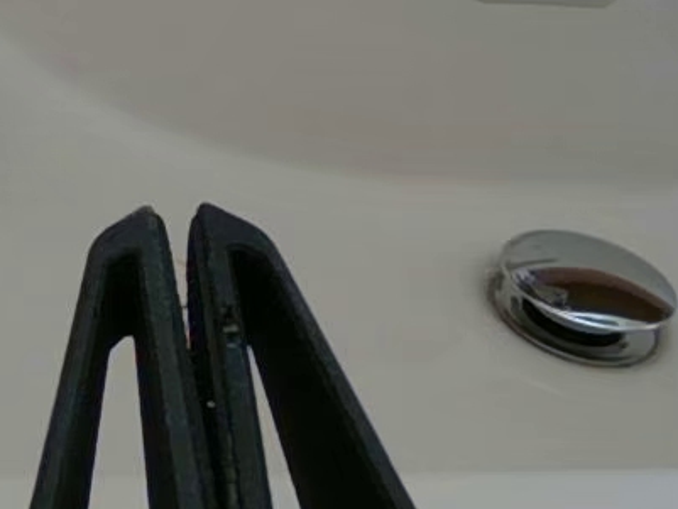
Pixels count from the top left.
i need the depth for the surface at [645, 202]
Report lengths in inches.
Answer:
20.8 inches
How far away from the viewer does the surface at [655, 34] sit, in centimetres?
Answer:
51.7 centimetres
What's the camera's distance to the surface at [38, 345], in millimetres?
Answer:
321 millimetres
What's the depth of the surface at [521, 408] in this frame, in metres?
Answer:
0.399 metres
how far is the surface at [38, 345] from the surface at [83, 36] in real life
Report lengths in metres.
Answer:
0.162 metres
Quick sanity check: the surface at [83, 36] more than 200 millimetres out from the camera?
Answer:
yes
